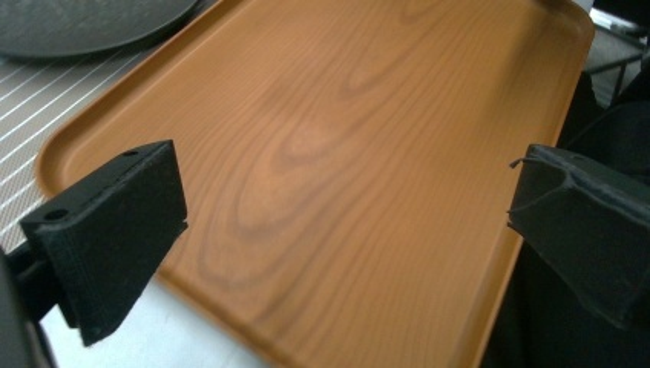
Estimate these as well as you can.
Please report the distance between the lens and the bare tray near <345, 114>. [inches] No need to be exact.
Somewhere near 9 in.
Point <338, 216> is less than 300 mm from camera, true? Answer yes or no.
Yes.
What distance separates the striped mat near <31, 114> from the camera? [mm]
Roughly 213 mm from the viewpoint.
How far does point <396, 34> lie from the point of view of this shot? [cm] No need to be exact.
The depth is 27 cm.
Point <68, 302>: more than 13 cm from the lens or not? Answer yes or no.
No.
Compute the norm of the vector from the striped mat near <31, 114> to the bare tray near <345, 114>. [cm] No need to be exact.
Approximately 20 cm.
